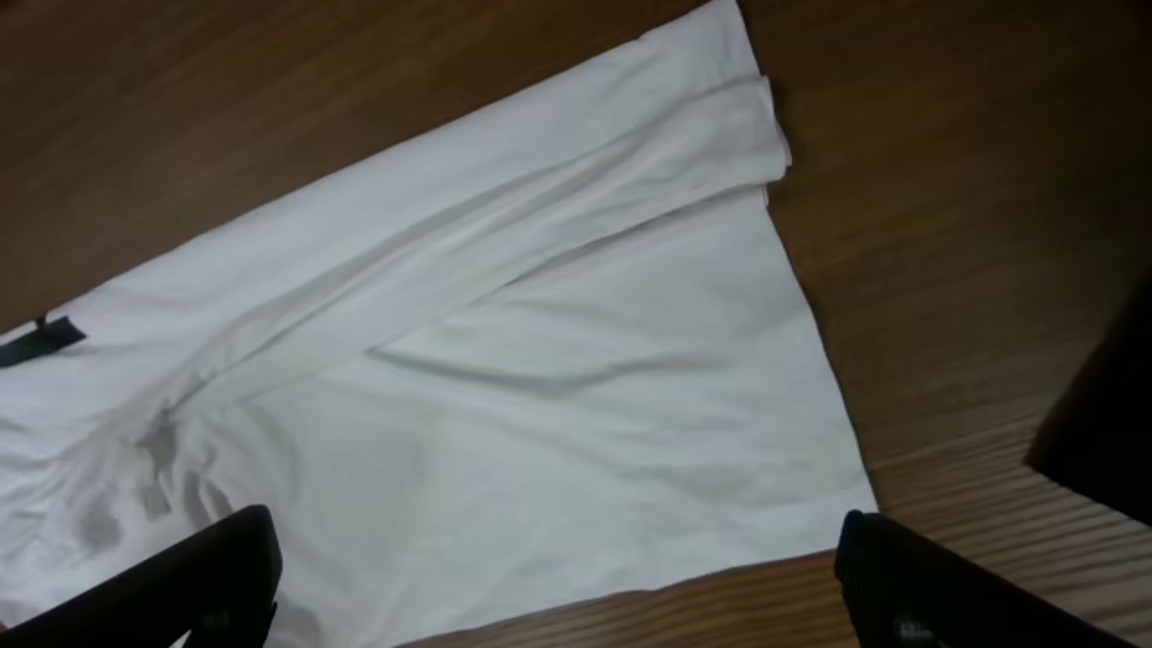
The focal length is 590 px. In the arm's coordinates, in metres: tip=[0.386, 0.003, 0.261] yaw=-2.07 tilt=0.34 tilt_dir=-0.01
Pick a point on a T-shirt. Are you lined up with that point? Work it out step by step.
T-shirt: at (539, 414)
Spot straight below the gripper: (644, 324)
Offset right in the picture ≈ -0.067 m
Offset up in the picture ≈ -0.061 m
Picture right, in the arm's axes = (cos(yaw), sin(yaw)) = (cos(-2.07), sin(-2.07)) = (-0.479, -0.878)
Picture up, in the arm's axes = (-sin(yaw), cos(yaw)) = (0.878, -0.479)
Move = offset right × picture right + offset up × picture up = -0.067 × (-0.479, -0.878) + (-0.061) × (0.878, -0.479) = (-0.021, 0.088) m
Goal = tip + move = (0.386, 0.003) + (-0.021, 0.088) = (0.365, 0.091) m
Length of the move = √((-0.021)² + 0.088²) = 0.090 m
Lined up (within 0.02 m)? 0.090 ≥ 0.02, so no
